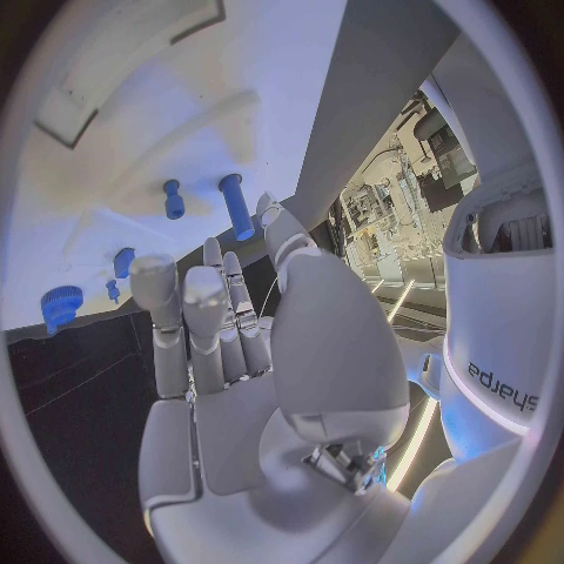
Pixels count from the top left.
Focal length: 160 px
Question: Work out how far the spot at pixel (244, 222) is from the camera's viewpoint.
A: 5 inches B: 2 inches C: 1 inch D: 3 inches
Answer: A: 5 inches

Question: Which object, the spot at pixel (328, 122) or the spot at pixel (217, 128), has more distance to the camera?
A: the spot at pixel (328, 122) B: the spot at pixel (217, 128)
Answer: A: the spot at pixel (328, 122)

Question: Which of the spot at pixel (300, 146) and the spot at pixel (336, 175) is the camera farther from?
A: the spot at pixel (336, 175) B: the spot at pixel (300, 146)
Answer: A: the spot at pixel (336, 175)

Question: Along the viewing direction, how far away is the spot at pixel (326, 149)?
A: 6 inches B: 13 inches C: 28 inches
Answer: A: 6 inches

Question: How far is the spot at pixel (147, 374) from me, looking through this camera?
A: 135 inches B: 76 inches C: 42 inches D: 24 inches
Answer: D: 24 inches

